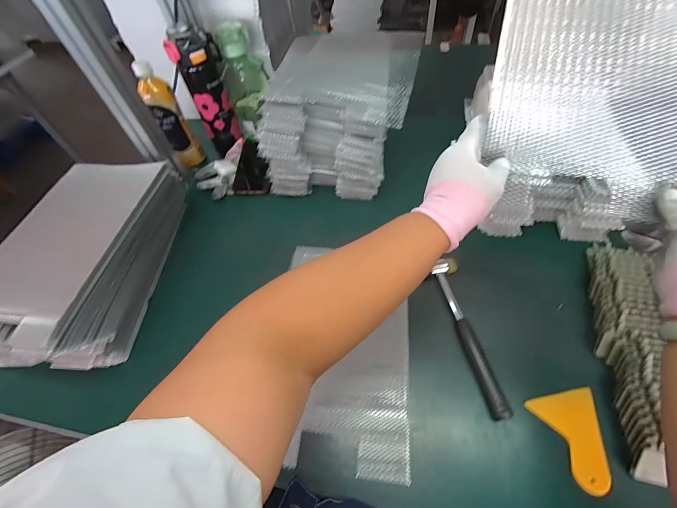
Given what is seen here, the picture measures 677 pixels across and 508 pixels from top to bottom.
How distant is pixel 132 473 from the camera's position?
0.136 m

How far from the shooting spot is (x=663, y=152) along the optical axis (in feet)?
1.087

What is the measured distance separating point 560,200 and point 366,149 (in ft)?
1.117

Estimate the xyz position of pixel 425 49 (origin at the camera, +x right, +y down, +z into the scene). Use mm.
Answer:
(275, -643, 964)

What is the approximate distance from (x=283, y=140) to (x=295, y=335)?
382 millimetres

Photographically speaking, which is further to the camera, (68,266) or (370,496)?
(68,266)

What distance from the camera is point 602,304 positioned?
434mm

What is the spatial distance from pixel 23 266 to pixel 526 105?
0.834m

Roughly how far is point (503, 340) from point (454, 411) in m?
0.173

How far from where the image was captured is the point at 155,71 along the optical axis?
779 mm

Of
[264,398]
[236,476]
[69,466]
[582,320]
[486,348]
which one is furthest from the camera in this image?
[486,348]

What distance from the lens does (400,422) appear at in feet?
1.281

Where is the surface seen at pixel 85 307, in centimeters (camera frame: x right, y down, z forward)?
(-33.6, 7.1, 40.7)

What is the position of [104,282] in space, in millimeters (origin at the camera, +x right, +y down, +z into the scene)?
(-332, 40, 434)

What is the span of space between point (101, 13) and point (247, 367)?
0.888m

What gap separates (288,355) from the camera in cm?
22.5

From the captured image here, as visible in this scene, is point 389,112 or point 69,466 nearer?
point 69,466

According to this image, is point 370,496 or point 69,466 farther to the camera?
point 370,496

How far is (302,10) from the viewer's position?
876 mm

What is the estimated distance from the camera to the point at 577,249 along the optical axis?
1.695 ft

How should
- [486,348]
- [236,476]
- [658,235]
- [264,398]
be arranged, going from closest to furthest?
[236,476], [264,398], [658,235], [486,348]

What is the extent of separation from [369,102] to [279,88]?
0.146 m

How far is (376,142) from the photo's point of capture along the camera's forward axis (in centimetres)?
51.5
